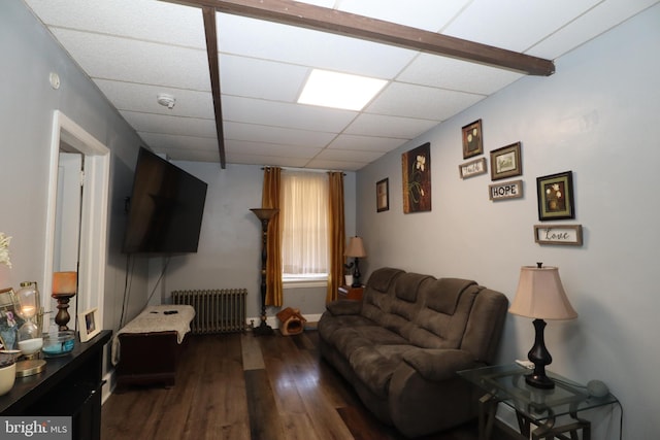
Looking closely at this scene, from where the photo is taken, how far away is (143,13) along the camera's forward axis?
5.42 feet

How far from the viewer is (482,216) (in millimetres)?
2697

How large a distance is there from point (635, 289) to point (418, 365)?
1244 millimetres

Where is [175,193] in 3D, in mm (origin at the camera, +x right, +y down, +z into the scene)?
(-1645, -286, 3488)

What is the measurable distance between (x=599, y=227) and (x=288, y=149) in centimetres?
323

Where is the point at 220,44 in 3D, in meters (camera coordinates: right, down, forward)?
(-0.65, -1.03, 1.92)

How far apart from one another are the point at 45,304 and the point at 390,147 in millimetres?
3537

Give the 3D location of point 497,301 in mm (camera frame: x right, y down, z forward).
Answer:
(1218, 592, 2377)

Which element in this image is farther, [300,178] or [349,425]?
[300,178]

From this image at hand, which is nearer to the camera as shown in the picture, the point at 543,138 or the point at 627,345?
the point at 627,345

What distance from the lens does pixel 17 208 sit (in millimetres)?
1589

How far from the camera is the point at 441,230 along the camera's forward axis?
10.5 feet

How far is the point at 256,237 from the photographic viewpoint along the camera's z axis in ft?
16.6

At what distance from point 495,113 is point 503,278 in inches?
50.6

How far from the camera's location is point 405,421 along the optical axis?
7.02ft

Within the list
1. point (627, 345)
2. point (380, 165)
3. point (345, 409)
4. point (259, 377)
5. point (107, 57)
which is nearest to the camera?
point (627, 345)

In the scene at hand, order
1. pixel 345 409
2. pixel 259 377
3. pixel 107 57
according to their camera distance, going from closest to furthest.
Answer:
pixel 107 57
pixel 345 409
pixel 259 377

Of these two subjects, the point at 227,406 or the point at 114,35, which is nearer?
the point at 114,35

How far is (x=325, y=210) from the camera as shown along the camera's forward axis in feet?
17.4

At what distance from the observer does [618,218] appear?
5.72ft

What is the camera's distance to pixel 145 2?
5.18 feet

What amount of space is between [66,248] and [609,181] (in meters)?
3.72

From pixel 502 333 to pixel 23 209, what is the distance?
3.11m
